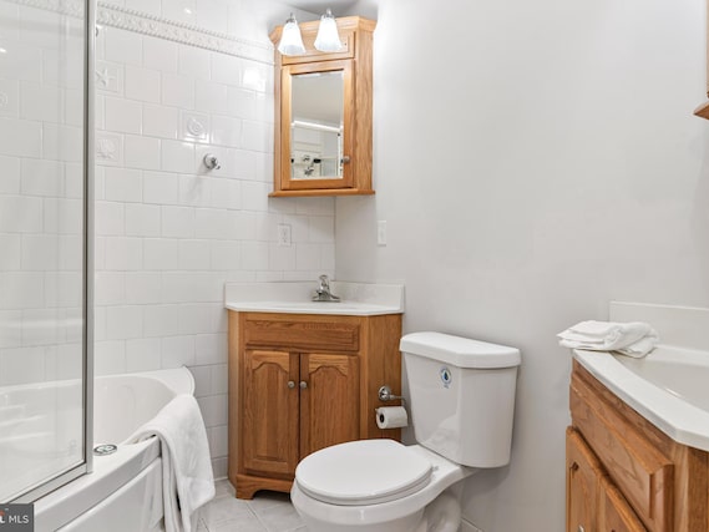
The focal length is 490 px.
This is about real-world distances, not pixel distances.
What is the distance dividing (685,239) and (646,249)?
0.35ft

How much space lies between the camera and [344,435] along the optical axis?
2203mm

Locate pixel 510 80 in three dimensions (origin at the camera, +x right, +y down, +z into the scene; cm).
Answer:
(58, -69, 184)

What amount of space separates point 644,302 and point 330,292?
1702 millimetres

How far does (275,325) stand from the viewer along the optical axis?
7.54 feet

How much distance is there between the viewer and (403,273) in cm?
235

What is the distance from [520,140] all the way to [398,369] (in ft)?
3.71

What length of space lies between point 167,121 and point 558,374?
2055mm

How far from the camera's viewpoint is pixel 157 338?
7.78 feet

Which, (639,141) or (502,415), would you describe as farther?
(502,415)

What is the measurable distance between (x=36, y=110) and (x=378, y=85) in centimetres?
176

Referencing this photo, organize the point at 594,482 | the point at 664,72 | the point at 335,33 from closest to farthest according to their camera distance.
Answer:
the point at 594,482
the point at 664,72
the point at 335,33

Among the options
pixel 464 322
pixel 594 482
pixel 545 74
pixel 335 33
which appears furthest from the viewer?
pixel 335 33

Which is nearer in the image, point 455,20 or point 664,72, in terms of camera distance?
point 664,72

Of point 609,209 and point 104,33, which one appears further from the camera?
point 104,33

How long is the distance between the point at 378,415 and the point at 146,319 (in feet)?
3.90

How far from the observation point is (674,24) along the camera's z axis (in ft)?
4.44

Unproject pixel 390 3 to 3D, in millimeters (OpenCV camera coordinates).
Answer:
(179, -1307, 2449)

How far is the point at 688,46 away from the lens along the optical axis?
1327 millimetres

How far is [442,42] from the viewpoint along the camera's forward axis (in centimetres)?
214

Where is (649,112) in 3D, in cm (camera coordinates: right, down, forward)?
(84, -44, 142)

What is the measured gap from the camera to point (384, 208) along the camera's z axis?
2474mm

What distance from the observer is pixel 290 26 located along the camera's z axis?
2.45 metres
